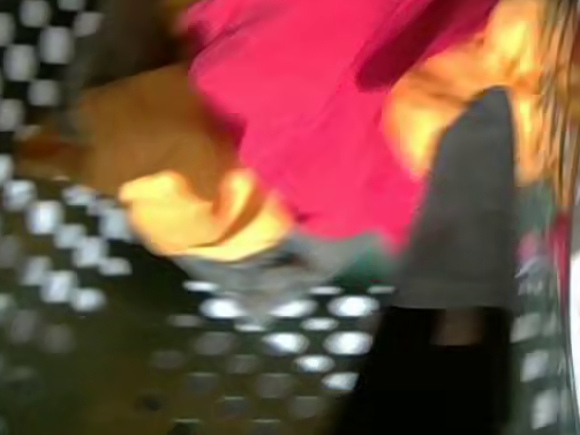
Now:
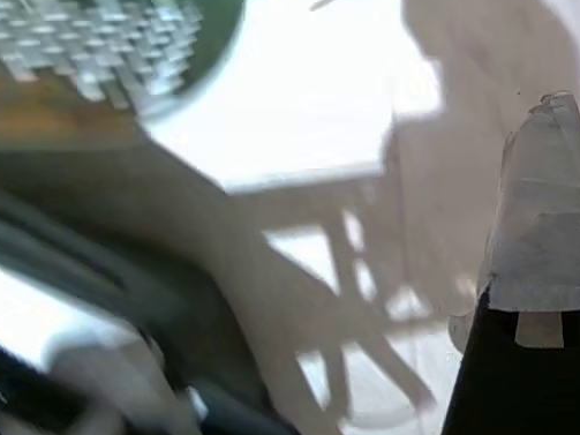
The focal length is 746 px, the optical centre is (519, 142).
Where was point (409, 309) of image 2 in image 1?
out of view
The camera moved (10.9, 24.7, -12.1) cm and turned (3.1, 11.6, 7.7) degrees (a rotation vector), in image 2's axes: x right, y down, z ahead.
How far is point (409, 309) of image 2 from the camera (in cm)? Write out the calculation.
Match in image 1: out of view, so can't triangulate
Depth by eye ≈ 73.0 cm
